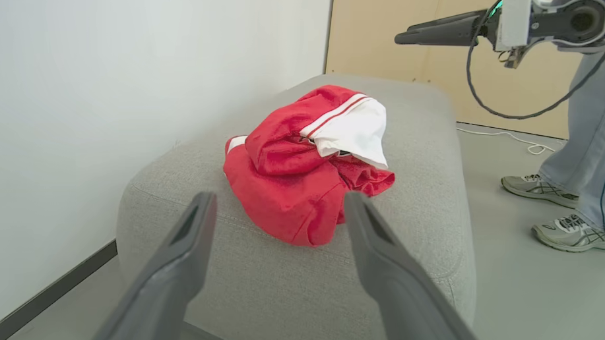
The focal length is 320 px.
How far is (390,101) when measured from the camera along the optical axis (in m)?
0.941

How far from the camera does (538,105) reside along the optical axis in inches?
69.35

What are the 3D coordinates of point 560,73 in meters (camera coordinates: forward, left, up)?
(1.671, -1.319, 0.495)

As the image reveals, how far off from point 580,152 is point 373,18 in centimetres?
104.8

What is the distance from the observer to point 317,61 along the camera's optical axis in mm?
1802

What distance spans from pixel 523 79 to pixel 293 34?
123.5cm

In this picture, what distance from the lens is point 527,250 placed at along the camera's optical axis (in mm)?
1006

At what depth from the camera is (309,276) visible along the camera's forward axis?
41.8cm

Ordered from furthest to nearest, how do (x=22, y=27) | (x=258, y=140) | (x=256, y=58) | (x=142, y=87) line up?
(x=256, y=58), (x=142, y=87), (x=22, y=27), (x=258, y=140)

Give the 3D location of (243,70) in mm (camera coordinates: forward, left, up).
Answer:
(1188, 215, 369)

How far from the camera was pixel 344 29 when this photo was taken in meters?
1.680

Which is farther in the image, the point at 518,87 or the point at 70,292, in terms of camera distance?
the point at 518,87

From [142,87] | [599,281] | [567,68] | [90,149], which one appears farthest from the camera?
[567,68]

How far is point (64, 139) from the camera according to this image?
0.651 meters

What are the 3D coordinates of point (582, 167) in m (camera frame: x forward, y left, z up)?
(1.075, -0.924, 0.008)

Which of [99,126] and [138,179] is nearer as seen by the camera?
[138,179]

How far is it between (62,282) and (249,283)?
1.857 ft

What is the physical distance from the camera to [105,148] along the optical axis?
74.7 cm

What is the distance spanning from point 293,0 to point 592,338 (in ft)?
4.852

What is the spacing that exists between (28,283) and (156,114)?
0.492 meters

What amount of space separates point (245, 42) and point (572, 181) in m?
1.238

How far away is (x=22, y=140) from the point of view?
573mm

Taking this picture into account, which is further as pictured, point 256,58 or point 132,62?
point 256,58
